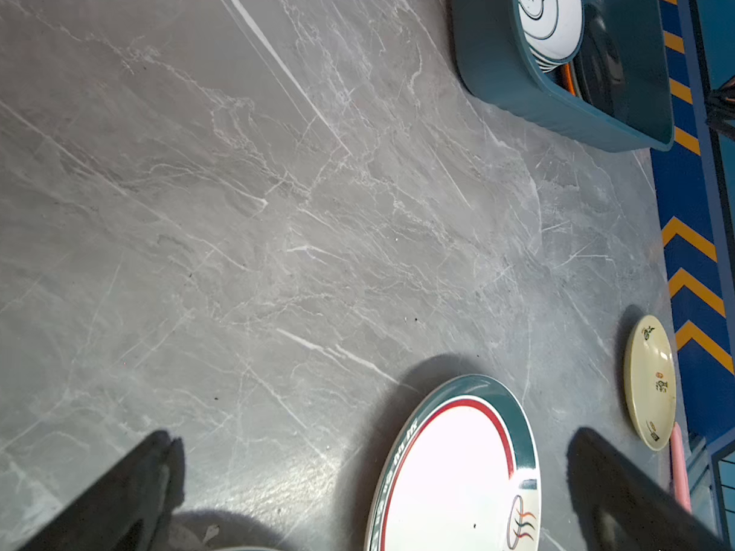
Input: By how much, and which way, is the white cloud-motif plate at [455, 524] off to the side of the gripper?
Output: Right by 2.4 inches
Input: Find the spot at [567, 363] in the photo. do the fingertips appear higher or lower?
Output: Lower
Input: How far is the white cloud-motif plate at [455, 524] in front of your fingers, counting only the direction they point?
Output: 4.2 inches
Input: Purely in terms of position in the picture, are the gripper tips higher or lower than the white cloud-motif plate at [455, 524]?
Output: Higher
